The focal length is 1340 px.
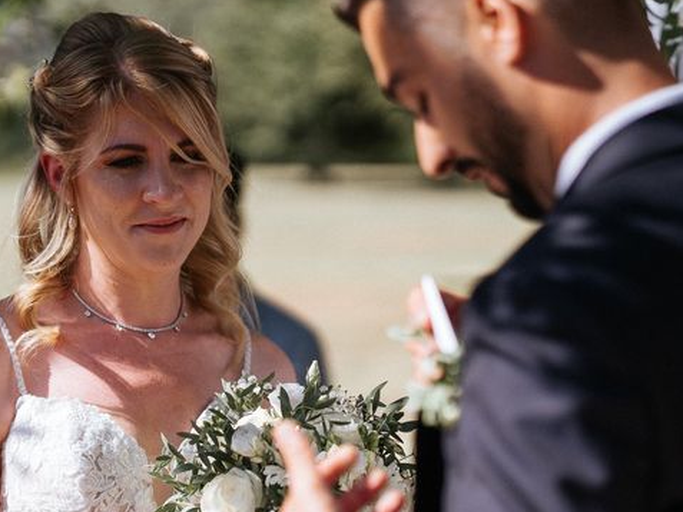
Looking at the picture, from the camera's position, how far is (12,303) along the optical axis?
125 inches

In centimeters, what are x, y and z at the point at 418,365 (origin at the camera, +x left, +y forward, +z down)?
(-10, 166, 14)

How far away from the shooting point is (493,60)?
1.51 metres

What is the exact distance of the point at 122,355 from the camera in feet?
10.8

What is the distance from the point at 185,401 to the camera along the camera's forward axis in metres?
3.27

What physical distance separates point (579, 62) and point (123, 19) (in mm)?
1997

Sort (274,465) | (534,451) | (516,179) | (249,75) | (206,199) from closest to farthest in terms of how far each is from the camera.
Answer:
(534,451) → (516,179) → (274,465) → (206,199) → (249,75)

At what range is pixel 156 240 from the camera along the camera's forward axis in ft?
10.4

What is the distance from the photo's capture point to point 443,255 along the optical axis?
22.7 m

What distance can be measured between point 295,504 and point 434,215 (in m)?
29.2

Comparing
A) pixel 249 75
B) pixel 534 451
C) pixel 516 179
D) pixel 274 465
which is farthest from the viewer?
pixel 249 75

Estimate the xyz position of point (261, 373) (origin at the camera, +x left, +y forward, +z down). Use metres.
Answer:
(0.20, 3.41, 0.30)

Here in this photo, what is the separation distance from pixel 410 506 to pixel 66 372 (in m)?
0.87

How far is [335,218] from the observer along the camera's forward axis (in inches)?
1212

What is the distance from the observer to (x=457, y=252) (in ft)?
74.6

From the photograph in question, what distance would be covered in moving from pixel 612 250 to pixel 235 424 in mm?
1492

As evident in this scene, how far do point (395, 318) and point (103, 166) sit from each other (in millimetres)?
14704

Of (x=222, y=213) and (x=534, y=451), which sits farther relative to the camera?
(x=222, y=213)

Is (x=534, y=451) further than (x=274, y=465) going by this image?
No

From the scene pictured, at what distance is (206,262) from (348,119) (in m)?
39.2

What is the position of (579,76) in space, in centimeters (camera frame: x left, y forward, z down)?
(-27, 152, -20)

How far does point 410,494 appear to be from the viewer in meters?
2.91

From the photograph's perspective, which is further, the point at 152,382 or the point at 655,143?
the point at 152,382
